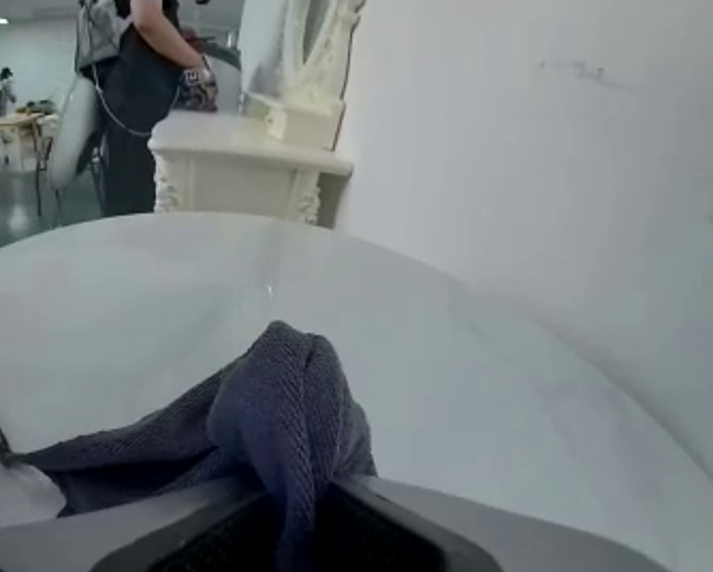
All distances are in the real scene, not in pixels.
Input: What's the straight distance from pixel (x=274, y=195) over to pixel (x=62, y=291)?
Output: Approx. 0.616 m
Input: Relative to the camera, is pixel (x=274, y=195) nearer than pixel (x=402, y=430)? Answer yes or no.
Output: No
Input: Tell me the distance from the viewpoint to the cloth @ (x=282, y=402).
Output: Approx. 0.096 m
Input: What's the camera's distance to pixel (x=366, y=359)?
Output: Approx. 0.211 m
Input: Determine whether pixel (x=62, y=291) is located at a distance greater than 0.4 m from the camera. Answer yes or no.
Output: No
